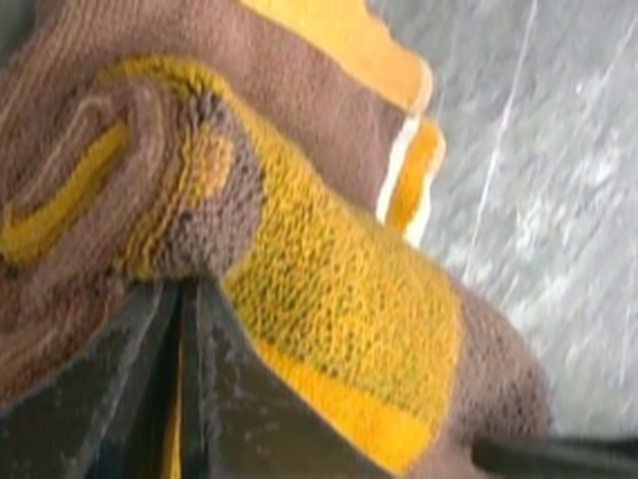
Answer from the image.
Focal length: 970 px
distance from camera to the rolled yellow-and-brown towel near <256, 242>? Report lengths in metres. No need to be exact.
Around 0.14 meters.

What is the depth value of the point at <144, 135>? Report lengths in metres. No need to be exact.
Looks like 0.13 meters.

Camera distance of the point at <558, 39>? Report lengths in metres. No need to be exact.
That's 0.31 meters.

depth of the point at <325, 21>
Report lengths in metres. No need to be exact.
About 0.18 meters.

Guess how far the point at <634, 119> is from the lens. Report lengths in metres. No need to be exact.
Maybe 0.39 meters.

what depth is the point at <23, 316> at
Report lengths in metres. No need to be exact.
Roughly 0.14 meters from the viewpoint.

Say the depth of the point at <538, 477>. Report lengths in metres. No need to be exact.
Close to 0.17 meters.

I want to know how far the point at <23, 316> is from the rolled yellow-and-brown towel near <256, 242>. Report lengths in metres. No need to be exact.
Straight line: 0.04 meters.

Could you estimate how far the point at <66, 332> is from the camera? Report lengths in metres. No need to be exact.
Its depth is about 0.14 meters.

